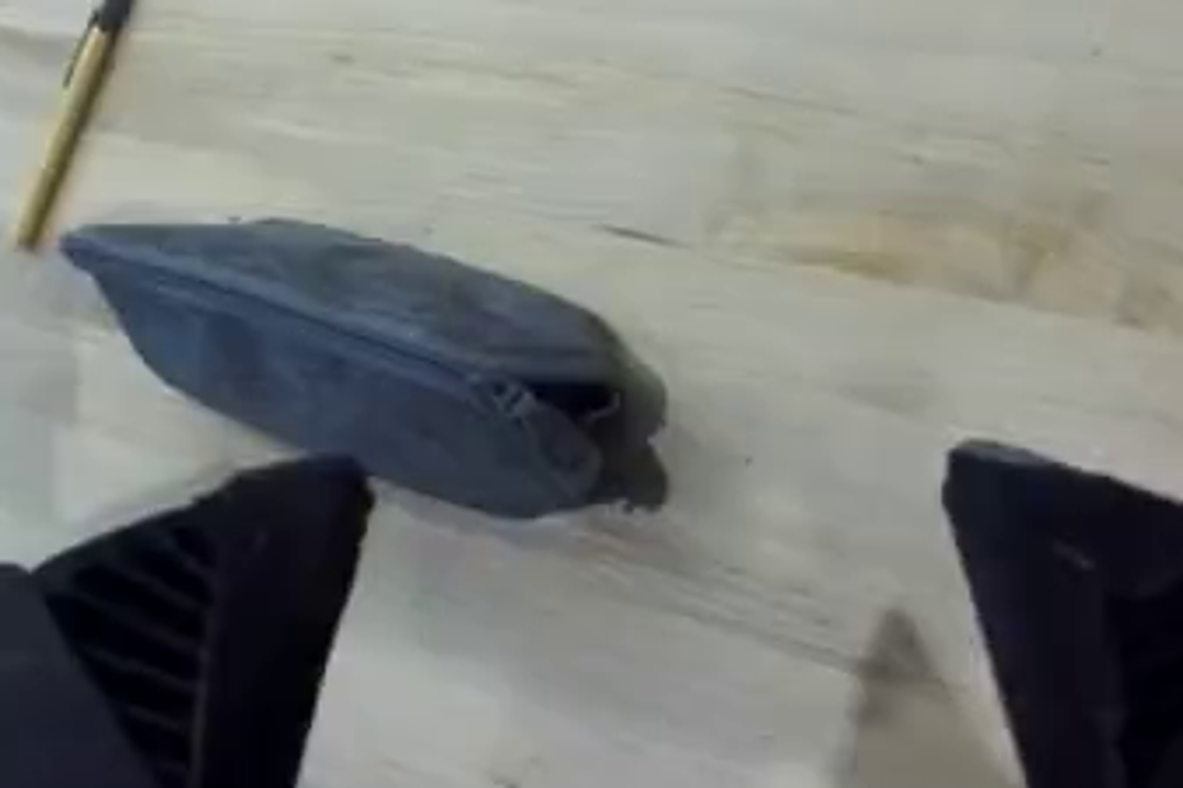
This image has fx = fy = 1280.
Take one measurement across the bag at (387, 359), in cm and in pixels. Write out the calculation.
True span ≈ 22.8 cm
Opposite edges: (64, 252), (645, 445)
Span in pixels = sqrt((645 - 64)^2 + (445 - 252)^2) = 612 px
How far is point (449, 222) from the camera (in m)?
0.533
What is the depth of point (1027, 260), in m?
0.443
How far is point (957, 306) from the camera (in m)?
0.448
